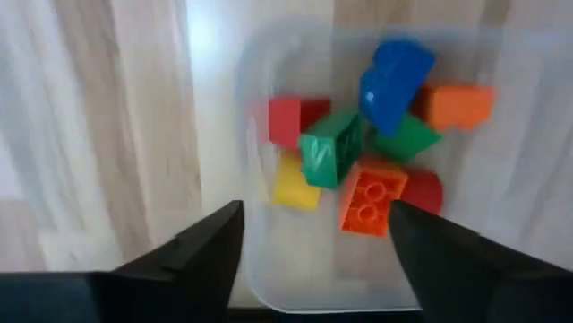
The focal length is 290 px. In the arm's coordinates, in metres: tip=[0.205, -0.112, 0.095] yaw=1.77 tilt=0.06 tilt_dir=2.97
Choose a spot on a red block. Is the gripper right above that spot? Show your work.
Red block: pixel (423, 194)
Where the gripper would land: (305, 172)
Offset right in the picture ≈ 0.078 m
Offset up in the picture ≈ -0.024 m
Picture right, in the arm's axes = (cos(yaw), sin(yaw)) = (cos(1.77), sin(1.77)) = (-0.198, 0.980)
Picture up, in the arm's axes = (-sin(yaw), cos(yaw)) = (-0.980, -0.198)
Move = offset right * picture right + offset up * picture up = 0.078 * (-0.198, 0.980) + (-0.024) * (-0.980, -0.198) = (0.008, 0.081) m
Goal = tip + move = (0.205, -0.112) + (0.008, 0.081) = (0.213, -0.031) m
Distance to move = sqrt(0.008^2 + 0.081^2) = 0.081 m
Lined up (within 0.02 m)? 0.081 >= 0.02, so no
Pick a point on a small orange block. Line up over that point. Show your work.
Small orange block: pixel (377, 179)
Where the gripper would land: (305, 172)
Offset right in the picture ≈ 0.046 m
Offset up in the picture ≈ -0.011 m
Picture right, in the arm's axes = (cos(yaw), sin(yaw)) = (cos(1.77), sin(1.77)) = (-0.198, 0.980)
Picture up, in the arm's axes = (-sin(yaw), cos(yaw)) = (-0.980, -0.198)
Move = offset right * picture right + offset up * picture up = 0.046 * (-0.198, 0.980) + (-0.011) * (-0.980, -0.198) = (0.002, 0.047) m
Goal = tip + move = (0.205, -0.112) + (0.002, 0.047) = (0.207, -0.065) m
Distance to move = sqrt(0.002^2 + 0.047^2) = 0.047 m
Lined up to begin with (within 0.02 m)? 0.047 >= 0.02, so no
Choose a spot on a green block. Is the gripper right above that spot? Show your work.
Green block: pixel (331, 140)
Where the gripper would land: (305, 172)
Offset right in the picture ≈ 0.012 m
Offset up in the picture ≈ 0.019 m
Picture right, in the arm's axes = (cos(yaw), sin(yaw)) = (cos(1.77), sin(1.77)) = (-0.198, 0.980)
Picture up, in the arm's axes = (-sin(yaw), cos(yaw)) = (-0.980, -0.198)
Move = offset right * picture right + offset up * picture up = 0.012 * (-0.198, 0.980) + 0.019 * (-0.980, -0.198) = (-0.021, 0.008) m
Goal = tip + move = (0.205, -0.112) + (-0.021, 0.008) = (0.184, -0.104) m
Distance to move = sqrt((-0.021)^2 + 0.008^2) = 0.022 m
Lined up (within 0.02 m)? 0.022 >= 0.02, so no
